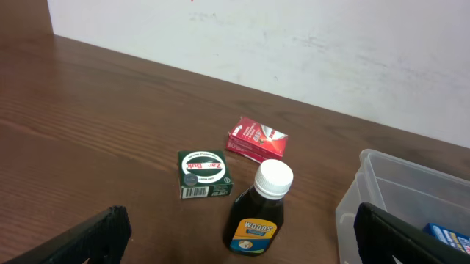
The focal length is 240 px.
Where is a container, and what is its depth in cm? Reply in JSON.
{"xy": [421, 194], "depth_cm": 31.3}
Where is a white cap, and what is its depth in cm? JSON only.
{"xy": [275, 175], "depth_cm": 19.5}
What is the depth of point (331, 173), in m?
0.396
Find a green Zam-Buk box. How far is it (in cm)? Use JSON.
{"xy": [204, 174], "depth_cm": 29.4}
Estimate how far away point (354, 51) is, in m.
0.512
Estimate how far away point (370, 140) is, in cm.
52.2
